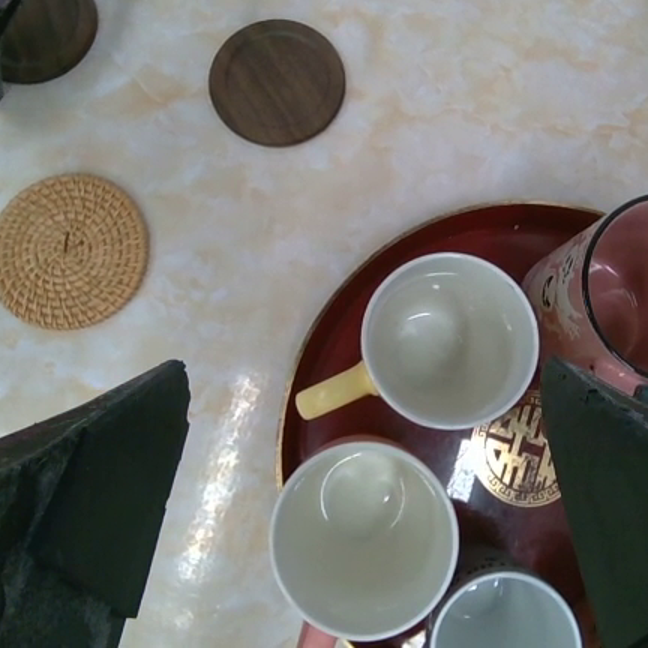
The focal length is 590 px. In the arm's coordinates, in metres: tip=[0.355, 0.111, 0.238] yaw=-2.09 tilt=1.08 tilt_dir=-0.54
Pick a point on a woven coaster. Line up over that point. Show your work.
Woven coaster: pixel (69, 242)
Going straight down, the gripper lands at: (356, 393)
Gap right in the picture: about -0.179 m
Gap up in the picture: about 0.095 m
Picture right, in the arm's axes = (cos(yaw), sin(yaw)) = (cos(-2.09), sin(-2.09)) = (-0.496, -0.868)
Picture up, in the arm's axes = (-sin(yaw), cos(yaw)) = (0.868, -0.496)
Move = gap right * picture right + gap up * picture up = -0.179 * (-0.496, -0.868) + 0.095 * (0.868, -0.496) = (0.171, 0.108) m
Target = tip + move = (0.355, 0.111) + (0.171, 0.108) = (0.526, 0.219) m
Length of the move = sqrt(0.171^2 + 0.108^2) = 0.202 m
Lined up to begin with (within 0.02 m)? 0.202 >= 0.02, so no
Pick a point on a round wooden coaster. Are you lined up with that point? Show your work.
Round wooden coaster: pixel (276, 81)
Going straight down, the gripper lands at: (356, 393)
Gap right in the picture: about -0.054 m
Gap up in the picture: about 0.208 m
Picture right, in the arm's axes = (cos(yaw), sin(yaw)) = (cos(-2.09), sin(-2.09)) = (-0.496, -0.868)
Picture up, in the arm's axes = (-sin(yaw), cos(yaw)) = (0.868, -0.496)
Move = gap right * picture right + gap up * picture up = -0.054 * (-0.496, -0.868) + 0.208 * (0.868, -0.496) = (0.207, -0.056) m
Target = tip + move = (0.355, 0.111) + (0.207, -0.056) = (0.562, 0.055) m
Length of the move = sqrt(0.207^2 + (-0.056)^2) = 0.214 m
Lined up (within 0.02 m)? 0.214 >= 0.02, so no
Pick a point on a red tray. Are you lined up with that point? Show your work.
Red tray: pixel (495, 471)
Going straight down, the gripper lands at: (356, 393)
Gap right in the picture: about 0.087 m
Gap up in the picture: about -0.044 m
Picture right, in the arm's axes = (cos(yaw), sin(yaw)) = (cos(-2.09), sin(-2.09)) = (-0.496, -0.868)
Picture up, in the arm's axes = (-sin(yaw), cos(yaw)) = (0.868, -0.496)
Move = gap right * picture right + gap up * picture up = 0.087 * (-0.496, -0.868) + (-0.044) * (0.868, -0.496) = (-0.081, -0.054) m
Target = tip + move = (0.355, 0.111) + (-0.081, -0.054) = (0.274, 0.057) m
Length of the move = sqrt((-0.081)^2 + (-0.054)^2) = 0.097 m
Lined up (within 0.02 m)? 0.097 >= 0.02, so no
